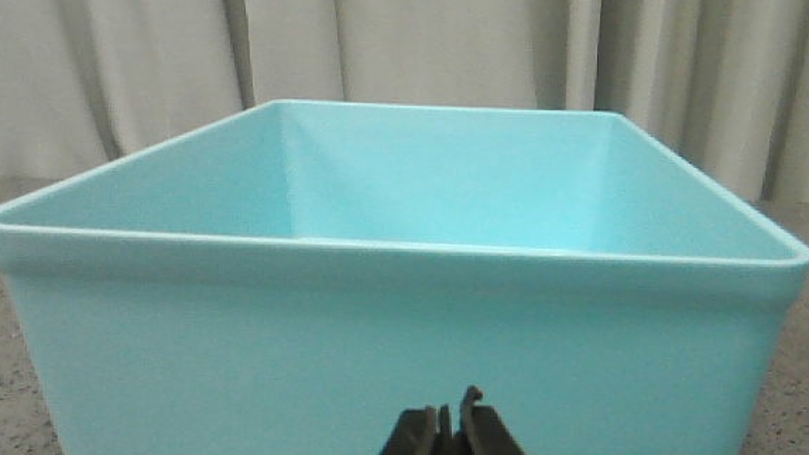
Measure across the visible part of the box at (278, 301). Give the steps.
Actual size ≈ 21.9 cm
Opposite edges: (7, 285), (777, 331)
Size in pixels = √((777 - 7)² + (331 - 285)²) = 771 px
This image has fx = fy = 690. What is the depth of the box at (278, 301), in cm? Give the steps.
Depth = focal length · actual size / size in pixels = 690 · 21.9 / 771 = 19.6 cm
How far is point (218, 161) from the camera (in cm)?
37.3
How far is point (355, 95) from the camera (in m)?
0.665
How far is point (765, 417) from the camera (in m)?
0.307
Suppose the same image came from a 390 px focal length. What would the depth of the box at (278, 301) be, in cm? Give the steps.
Depth = focal length · actual size / size in pixels = 390 · 21.9 / 771 = 11.1 cm
